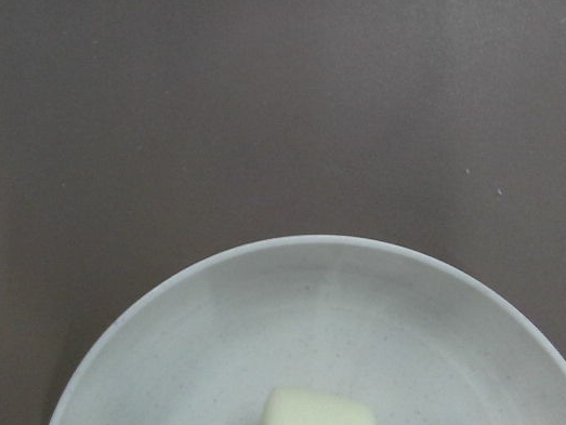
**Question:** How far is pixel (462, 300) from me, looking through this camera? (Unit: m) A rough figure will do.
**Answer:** 0.18 m

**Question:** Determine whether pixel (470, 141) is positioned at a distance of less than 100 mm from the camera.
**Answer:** No

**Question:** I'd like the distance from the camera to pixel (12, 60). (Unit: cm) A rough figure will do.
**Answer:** 22 cm

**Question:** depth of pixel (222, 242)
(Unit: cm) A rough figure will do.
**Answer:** 21 cm

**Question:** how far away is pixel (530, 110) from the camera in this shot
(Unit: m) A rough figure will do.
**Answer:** 0.20 m

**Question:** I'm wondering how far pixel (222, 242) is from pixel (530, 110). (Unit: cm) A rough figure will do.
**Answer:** 14 cm

